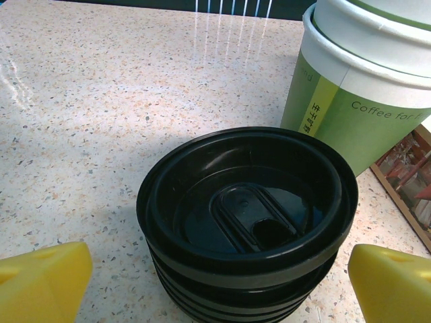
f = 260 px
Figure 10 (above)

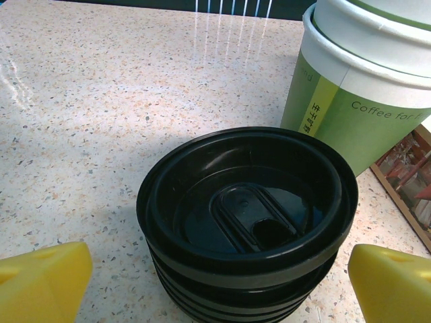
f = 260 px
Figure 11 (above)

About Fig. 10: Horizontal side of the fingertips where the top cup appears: right
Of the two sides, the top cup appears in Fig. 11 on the right.
